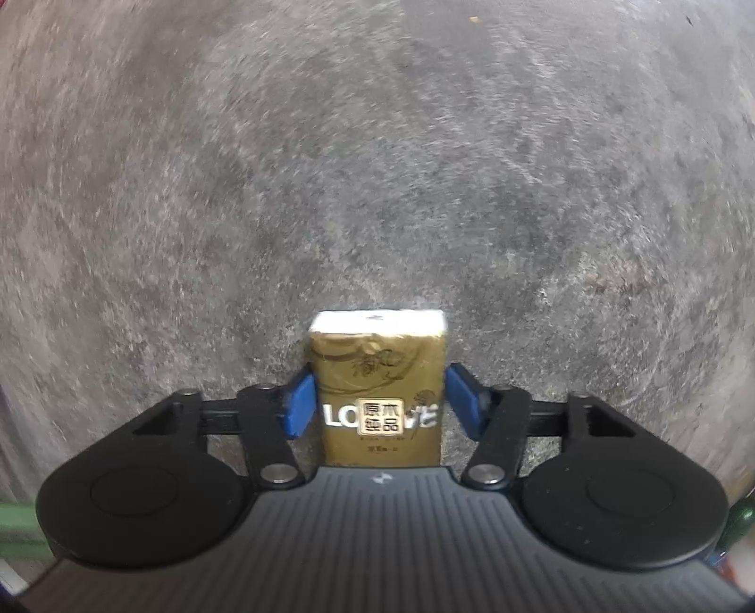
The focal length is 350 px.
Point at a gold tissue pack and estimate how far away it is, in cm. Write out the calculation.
Pixel: (377, 377)
Opposite edges: (317, 389), (444, 389)
Size in pixels = 444 - 317 = 127 px
Actual size: about 4.3 cm
Distance from the camera = focal length * actual size / size in pixels = 350 * 4.3 / 127 = 11.9 cm
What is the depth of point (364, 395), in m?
0.113
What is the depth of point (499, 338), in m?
0.154
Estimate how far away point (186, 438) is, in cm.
6.1
